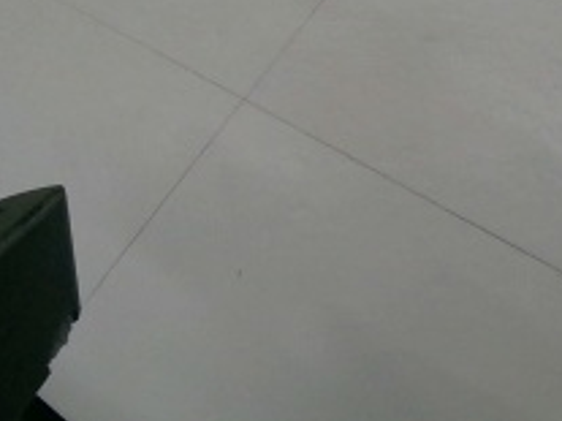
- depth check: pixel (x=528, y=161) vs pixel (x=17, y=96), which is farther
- pixel (x=17, y=96)
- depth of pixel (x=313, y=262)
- approx. 178mm
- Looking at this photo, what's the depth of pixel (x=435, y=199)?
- approx. 180mm
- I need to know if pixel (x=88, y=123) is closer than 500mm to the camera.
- yes
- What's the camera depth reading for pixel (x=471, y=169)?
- approx. 182mm
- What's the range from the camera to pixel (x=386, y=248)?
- approx. 177mm
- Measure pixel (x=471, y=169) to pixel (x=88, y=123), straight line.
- approx. 129mm
